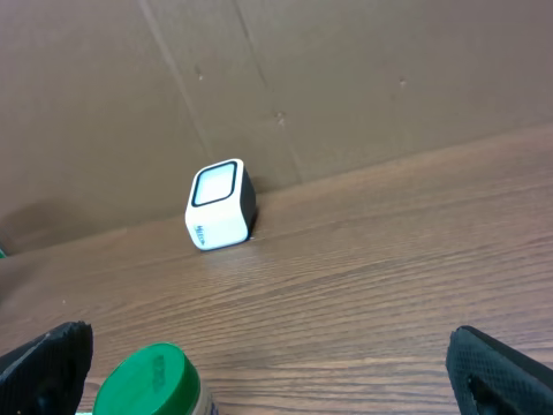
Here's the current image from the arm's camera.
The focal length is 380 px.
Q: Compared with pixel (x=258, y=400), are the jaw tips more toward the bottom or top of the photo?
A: Top
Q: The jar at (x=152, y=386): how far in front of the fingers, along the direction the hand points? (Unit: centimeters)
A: 9.6 cm
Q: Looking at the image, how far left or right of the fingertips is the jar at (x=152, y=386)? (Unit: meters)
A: Left: 0.076 m
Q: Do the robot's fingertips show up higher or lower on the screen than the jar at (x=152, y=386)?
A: Higher
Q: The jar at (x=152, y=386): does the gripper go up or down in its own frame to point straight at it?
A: Down
